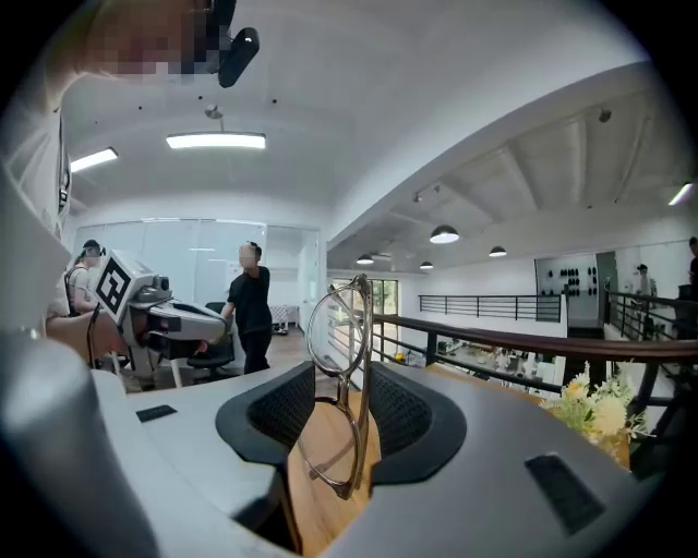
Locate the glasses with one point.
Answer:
(335, 327)

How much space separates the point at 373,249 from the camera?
663.0cm

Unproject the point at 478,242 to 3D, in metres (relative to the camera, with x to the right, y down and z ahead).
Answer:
(5.503, -1.566, 5.800)

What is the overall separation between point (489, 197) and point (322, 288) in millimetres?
5307

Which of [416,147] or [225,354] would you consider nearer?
[416,147]

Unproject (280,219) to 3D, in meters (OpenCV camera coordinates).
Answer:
(-1.209, -1.090, 2.774)

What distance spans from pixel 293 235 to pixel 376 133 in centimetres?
231.3

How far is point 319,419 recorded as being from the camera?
497 millimetres

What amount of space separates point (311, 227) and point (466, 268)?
23.270 ft

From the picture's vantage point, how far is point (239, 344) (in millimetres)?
2362

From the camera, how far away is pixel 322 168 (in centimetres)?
299.6

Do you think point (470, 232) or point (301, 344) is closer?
point (301, 344)

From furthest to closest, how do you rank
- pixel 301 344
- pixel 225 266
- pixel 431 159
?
pixel 301 344, pixel 225 266, pixel 431 159

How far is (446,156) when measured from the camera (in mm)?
986

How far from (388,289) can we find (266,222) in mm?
7188

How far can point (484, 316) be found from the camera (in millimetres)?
5760

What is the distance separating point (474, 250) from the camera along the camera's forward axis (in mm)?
5954

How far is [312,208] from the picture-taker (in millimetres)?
3037
